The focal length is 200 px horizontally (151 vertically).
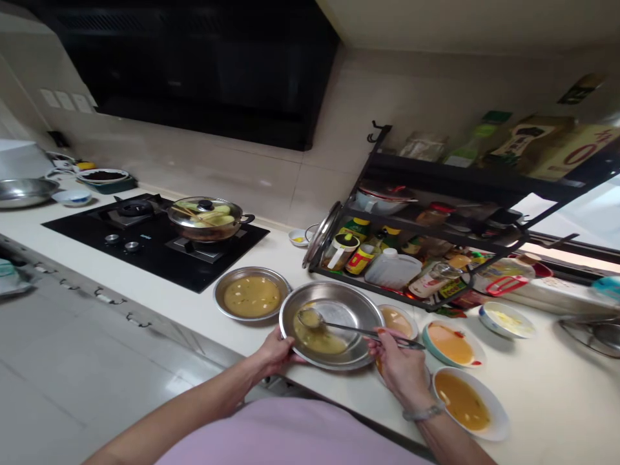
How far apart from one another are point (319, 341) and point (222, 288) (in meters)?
0.317

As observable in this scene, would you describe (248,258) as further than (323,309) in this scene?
Yes

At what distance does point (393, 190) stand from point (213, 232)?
21.89 inches

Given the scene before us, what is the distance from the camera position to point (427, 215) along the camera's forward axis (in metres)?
0.559

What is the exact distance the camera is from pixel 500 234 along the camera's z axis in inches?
20.84

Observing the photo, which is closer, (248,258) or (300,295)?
(300,295)

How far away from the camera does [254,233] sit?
84.4 centimetres

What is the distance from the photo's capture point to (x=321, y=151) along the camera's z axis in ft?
2.145

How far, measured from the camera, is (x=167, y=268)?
23.28 inches

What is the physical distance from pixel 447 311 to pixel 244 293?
2.113 ft

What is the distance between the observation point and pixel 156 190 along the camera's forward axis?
95.1 cm

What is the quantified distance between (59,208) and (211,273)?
0.873 m

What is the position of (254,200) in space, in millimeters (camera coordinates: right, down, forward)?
(-310, -230, 1054)

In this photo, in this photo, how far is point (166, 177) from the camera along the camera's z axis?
1094mm

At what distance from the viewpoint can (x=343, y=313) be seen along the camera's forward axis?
579 millimetres

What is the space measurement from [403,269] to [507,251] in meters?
0.233

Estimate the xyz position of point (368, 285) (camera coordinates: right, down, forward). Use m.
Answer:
(0.200, 0.248, 0.737)

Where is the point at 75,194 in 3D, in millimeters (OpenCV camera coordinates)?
(-1126, -242, 801)

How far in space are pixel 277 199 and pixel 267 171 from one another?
0.693 feet

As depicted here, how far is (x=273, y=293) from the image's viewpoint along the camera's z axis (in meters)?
0.593
